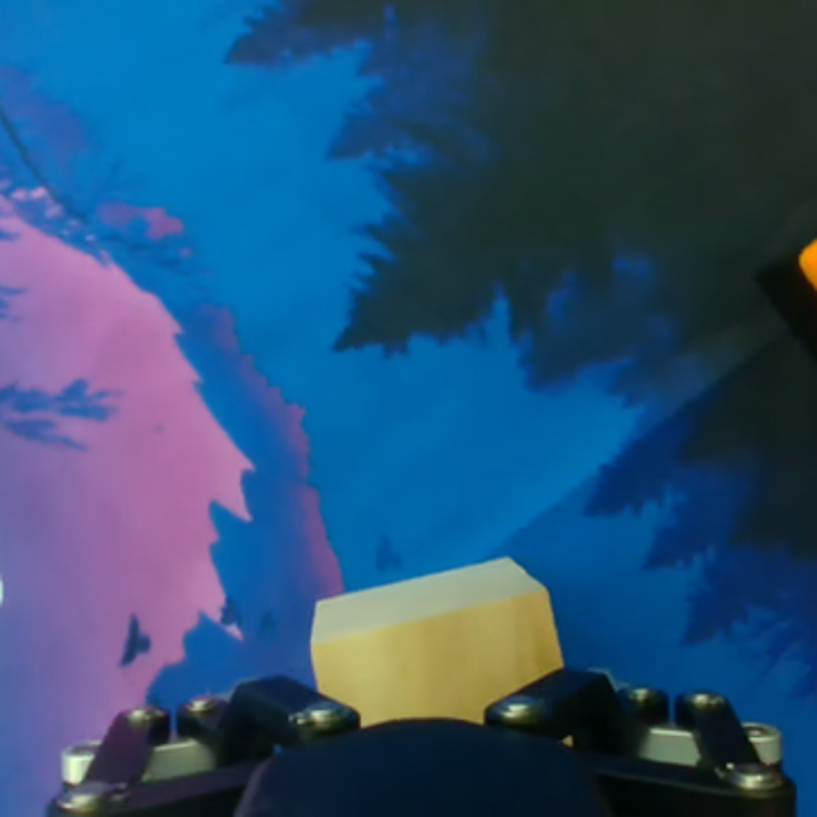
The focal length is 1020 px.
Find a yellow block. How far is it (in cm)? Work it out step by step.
Pixel: (436, 643)
Edge pixels: (319, 679), (553, 625)
Size in the image = sqrt((553 - 319)^2 + (679 - 625)^2) = 240 px
Actual size ≈ 5.7 cm
Distance = focal length * actual size / size in the image = 1020 * 5.7 / 240 = 24.2 cm
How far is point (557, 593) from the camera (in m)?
0.30
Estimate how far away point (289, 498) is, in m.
0.30
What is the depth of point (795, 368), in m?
0.31
